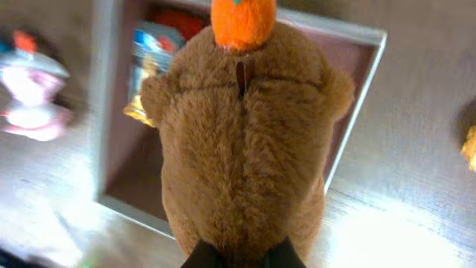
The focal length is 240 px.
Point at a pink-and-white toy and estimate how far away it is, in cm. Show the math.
Position in the image: (33, 74)
Edge pixels: (35, 51), (35, 139)
Apparent size = 139 − 51 = 88 px
Real size ≈ 10.8 cm
Depth = focal length × real size / apparent size = 240 × 10.8 / 88 = 29.5 cm
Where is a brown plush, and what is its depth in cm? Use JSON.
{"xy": [245, 144], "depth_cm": 7.0}
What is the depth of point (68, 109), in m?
0.327
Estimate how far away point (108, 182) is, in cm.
23.1
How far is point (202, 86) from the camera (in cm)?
7.7
